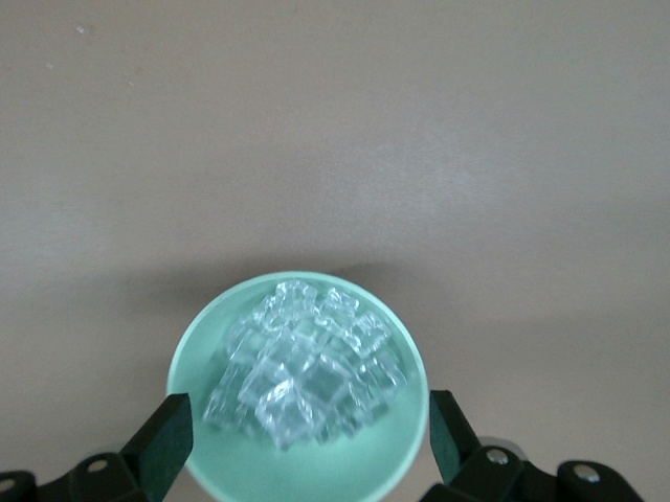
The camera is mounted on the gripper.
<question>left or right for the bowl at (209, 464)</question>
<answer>My answer: left.</answer>
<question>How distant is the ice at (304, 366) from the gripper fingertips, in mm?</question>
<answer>It measures 66 millimetres.</answer>
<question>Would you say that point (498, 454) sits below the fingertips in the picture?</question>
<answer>Yes.</answer>
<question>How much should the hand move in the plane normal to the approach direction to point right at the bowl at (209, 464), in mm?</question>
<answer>Shift 57 millimetres to the left and 60 millimetres down.</answer>
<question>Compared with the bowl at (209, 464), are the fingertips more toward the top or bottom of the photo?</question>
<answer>The fingertips are closer to the top edge than the bowl at (209, 464).</answer>
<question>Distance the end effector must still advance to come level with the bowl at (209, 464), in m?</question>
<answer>Close to 0.046 metres.</answer>
